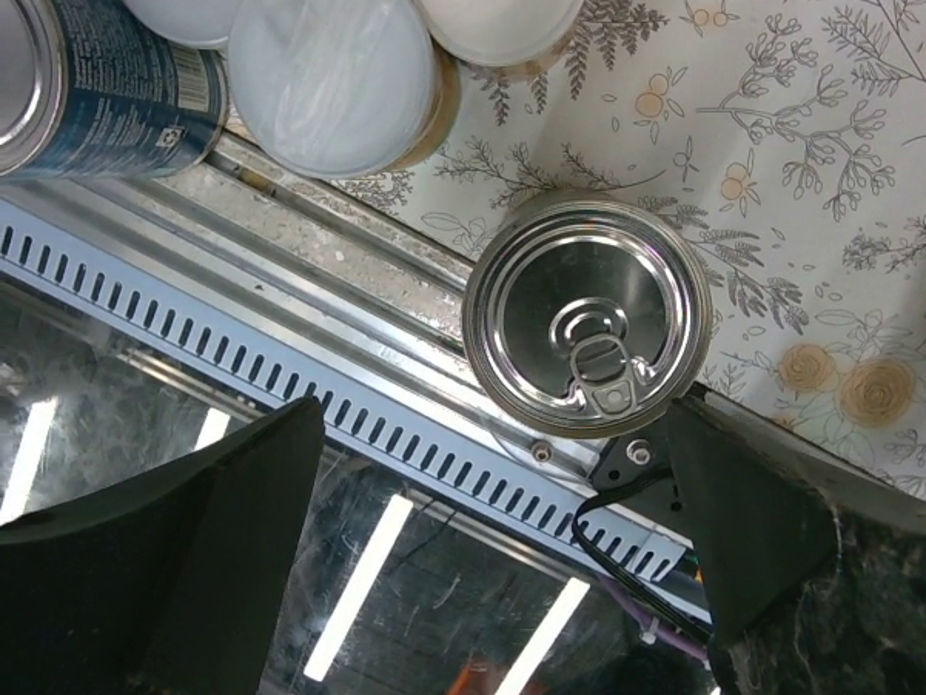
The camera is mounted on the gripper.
Query: Suppose someone nudged the tall can at (100, 97) farther from the gripper. In the camera's view, would it shift left or right?
Result: left
Query: In standard pixel coordinates, does the plastic lid at (333, 74) have a larger x-coordinate than the tall can at (100, 97)?
Result: yes
